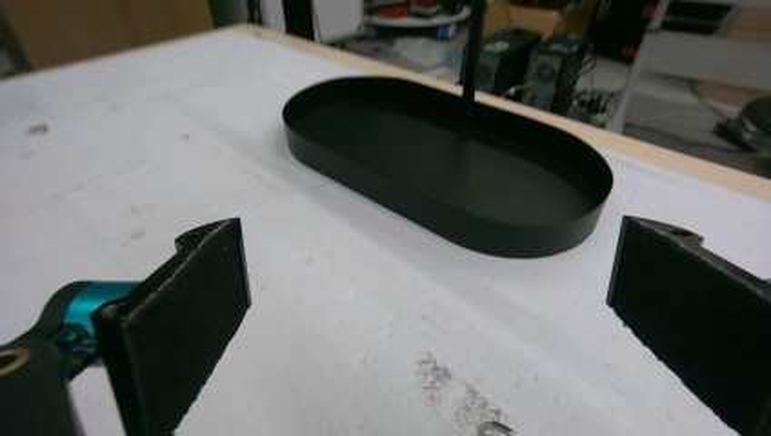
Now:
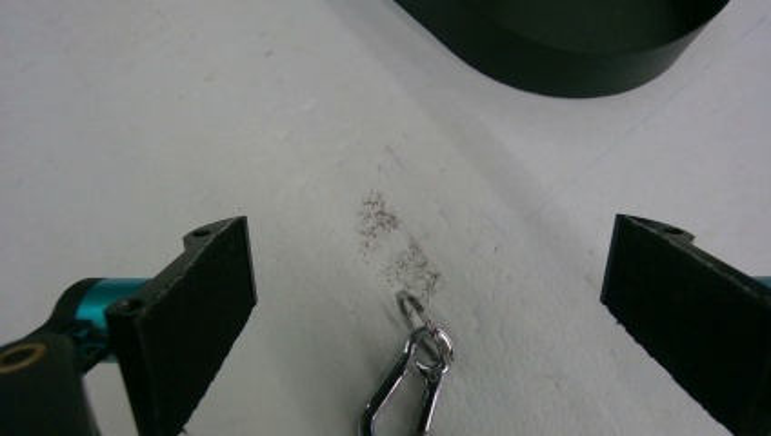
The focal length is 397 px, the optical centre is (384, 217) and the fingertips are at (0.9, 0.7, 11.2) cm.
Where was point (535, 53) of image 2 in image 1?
[510, 231]
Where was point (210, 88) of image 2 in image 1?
[266, 294]
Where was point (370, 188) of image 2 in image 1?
[419, 350]
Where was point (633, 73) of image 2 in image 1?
[576, 234]
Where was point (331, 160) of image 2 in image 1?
[381, 333]
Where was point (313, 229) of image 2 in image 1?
[383, 394]
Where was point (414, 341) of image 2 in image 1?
out of view
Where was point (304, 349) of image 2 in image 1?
out of view
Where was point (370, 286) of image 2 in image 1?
[447, 433]
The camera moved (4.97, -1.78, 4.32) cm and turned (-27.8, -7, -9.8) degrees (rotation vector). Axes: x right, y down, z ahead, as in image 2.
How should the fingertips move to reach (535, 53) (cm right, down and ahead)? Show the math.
In image 1: (510, 231)
Lens distortion: small
Without the rotation = (510, 231) rotated by (27.8, 7, 9.8) degrees = (595, 52)
Disparity in x = 595 - 535 = 60 px
Pixels from centre = 595 - 384 = 211 px
Depth = (focal length * move right - pixels from centre * move ahead) / disparity = (397 * 4.97 - 211 * 4.32) / 60 = (1973.09 - 911.52) / 60 = 1061.57 / 60 = 17.7 cm
Right of the camera = (x - centre x) * depth / focal length = (535 - 384) * 17.7 / 397 = 6.7 cm
Down from the camera = (y - centre y) * depth / focal length = (53 - 217) * 17.7 / 397 = -7.3 cm
Offset = (right, down, depth) - fingertips = (6.7, -7.3, 17.7) - (0.9, 0.7, 11.2) = (5.8, -8.0, 6.5) cm
Is that point where the fingertips would close? no
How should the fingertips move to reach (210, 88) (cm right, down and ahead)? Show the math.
In image 1: (266, 294)
Lens distortion: small
Without the rotation = (266, 294) rotated by (27.8, 7, 9.8) degrees = (320, 81)
Disparity in x = 320 - 210 = 110 px
Pixels from centre = 320 - 384 = -64 px
Depth = (focal length * move right - pixels from centre * move ahead) / disparity = (397 * 4.97 - (-64) * 4.32) / 110 = (1973.09 - (-276.48)) / 110 = 2249.57 / 110 = 20.5 cm
Right of the camera = (x - centre x) * depth / focal length = (210 - 384) * 20.5 / 397 = -9.0 cm
Down from the camera = (y - centre y) * depth / focal length = (88 - 217) * 20.5 / 397 = -6.7 cm
Offset = (right, down, depth) - fingertips = (-9.0, -6.7, 20.5) - (0.9, 0.7, 11.2) = (-9.9, -7.4, 9.3) cm
Is that point where the fingertips would close? no
